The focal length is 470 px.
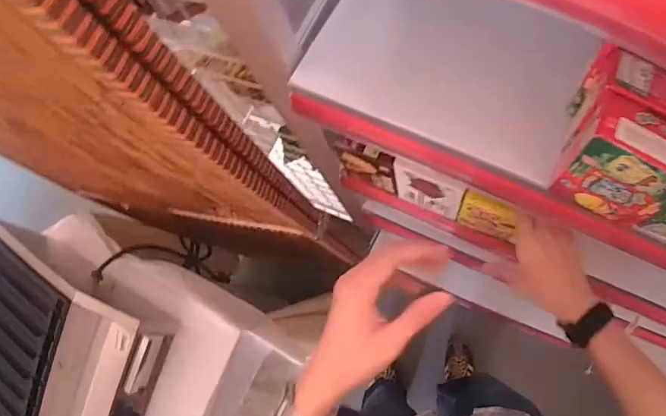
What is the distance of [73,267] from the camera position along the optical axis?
700mm

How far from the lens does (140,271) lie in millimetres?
726

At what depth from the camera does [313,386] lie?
0.36m

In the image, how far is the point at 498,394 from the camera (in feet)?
2.37

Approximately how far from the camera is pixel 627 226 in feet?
1.24

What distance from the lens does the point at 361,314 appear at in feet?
1.16

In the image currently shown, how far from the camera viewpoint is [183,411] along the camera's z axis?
0.68 m

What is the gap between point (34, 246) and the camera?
779 millimetres
